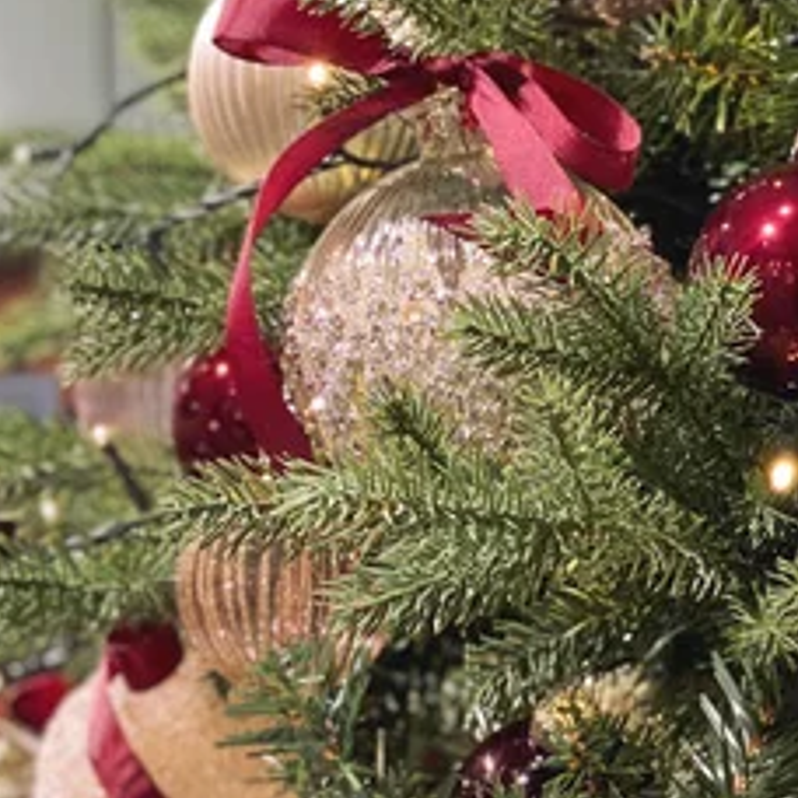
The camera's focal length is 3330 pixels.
Range to the red ribbon bow at pixel column 495, row 106? Answer in a sentence. That's 85.8 cm.
Could you estimate how far the surface at column 40, row 484 is from the camera? Tell me briefly. Depth: 112.9 cm.
please estimate depth for the surface at column 183, row 330
Tell me briefly. 97.1 cm, roughly.
The surface at column 778, row 726 — depth? Tell me briefly. Depth: 87.1 cm.
Work out how far the surface at column 575, row 404 is from the camera's viewpoint. Answer in a sentence. Its depth is about 79.9 cm.
need distance the red ribbon bow at pixel column 495, row 106 to the surface at column 575, row 404
Tell me briefly. Roughly 10.1 cm in a straight line.
Q: distance between the surface at column 183, row 330 and the surface at column 778, row 726? Answer in a sentence. It's about 22.6 cm.
